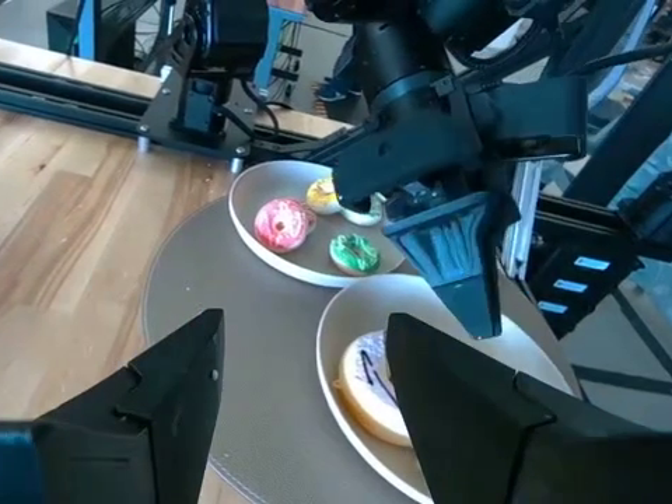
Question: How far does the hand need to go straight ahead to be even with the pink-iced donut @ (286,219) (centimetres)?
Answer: Around 33.4 cm

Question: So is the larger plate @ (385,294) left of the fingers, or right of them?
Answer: Right

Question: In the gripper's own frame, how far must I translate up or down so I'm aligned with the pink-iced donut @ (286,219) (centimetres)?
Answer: 6.2 cm down

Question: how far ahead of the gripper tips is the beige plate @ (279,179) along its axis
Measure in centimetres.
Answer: Around 43.0 cm

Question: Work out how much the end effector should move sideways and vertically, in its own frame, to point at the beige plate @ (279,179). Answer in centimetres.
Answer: 0.7 cm left and 4.1 cm down

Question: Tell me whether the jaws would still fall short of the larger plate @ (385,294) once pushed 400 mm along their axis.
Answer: No

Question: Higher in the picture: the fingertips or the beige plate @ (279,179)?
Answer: The beige plate @ (279,179)

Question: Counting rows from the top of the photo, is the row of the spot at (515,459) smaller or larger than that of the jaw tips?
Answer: Larger

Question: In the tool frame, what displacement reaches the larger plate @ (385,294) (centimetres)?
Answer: 8.7 cm right, 11.3 cm down and 27.0 cm forward

